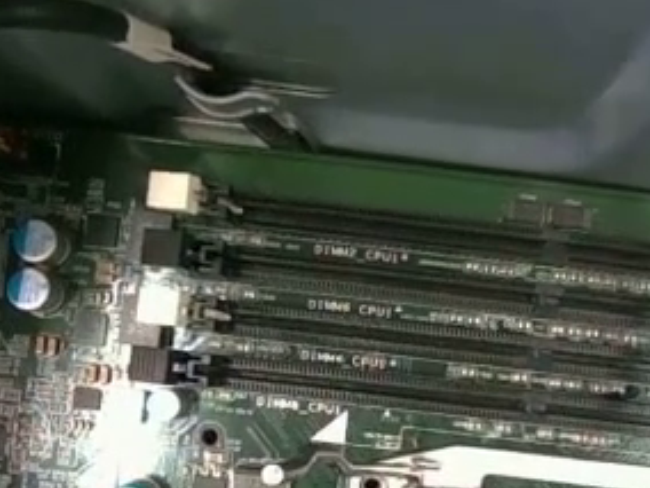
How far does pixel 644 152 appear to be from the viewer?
0.513 feet

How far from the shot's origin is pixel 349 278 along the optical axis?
0.174 m

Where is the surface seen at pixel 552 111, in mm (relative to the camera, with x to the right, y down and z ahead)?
(38, -22, 153)

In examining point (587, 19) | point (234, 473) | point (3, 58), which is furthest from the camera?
point (234, 473)

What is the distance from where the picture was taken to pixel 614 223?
17.4cm

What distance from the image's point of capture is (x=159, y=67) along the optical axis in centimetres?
14.8

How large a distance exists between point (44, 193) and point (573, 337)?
105 mm

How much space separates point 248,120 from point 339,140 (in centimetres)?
1.8

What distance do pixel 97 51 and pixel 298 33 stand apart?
3.1 cm

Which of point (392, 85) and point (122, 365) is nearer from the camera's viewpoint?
point (392, 85)

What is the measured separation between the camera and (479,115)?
0.163m

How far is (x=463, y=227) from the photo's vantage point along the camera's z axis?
17.5 centimetres

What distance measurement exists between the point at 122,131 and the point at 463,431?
0.287 feet

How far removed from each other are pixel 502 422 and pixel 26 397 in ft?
0.301

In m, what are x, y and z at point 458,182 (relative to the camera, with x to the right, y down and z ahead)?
(0.026, -0.012, 0.176)

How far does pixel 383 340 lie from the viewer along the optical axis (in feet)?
0.567

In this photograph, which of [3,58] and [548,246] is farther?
[548,246]

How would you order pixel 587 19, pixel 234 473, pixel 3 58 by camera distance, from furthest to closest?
pixel 234 473
pixel 3 58
pixel 587 19

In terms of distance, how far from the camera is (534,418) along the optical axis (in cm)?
17.0

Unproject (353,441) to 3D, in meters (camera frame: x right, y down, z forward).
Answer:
(0.006, 0.038, 0.172)

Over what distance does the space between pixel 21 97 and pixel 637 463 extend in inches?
5.18

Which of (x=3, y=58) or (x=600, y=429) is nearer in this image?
(x=3, y=58)

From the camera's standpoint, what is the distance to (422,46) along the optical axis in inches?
5.27
